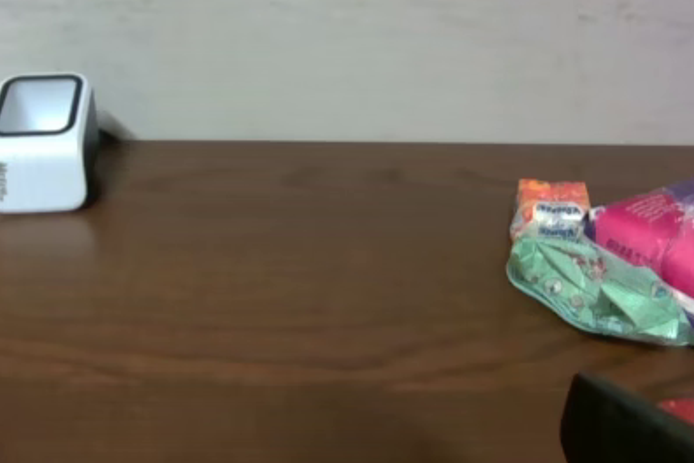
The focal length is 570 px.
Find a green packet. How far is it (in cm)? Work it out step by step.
Pixel: (610, 297)
Opposite edges: (590, 331), (624, 262)
Apparent span = sqrt((624 - 590)^2 + (331 - 262)^2) = 77 px
True span: about 4.7 cm
Distance = focal length * true span / apparent span = 570 * 4.7 / 77 = 34.8 cm
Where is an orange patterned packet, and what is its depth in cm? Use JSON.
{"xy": [552, 202], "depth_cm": 43.5}
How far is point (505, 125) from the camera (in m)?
0.601
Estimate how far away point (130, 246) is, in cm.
44.7
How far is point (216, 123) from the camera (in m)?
0.615
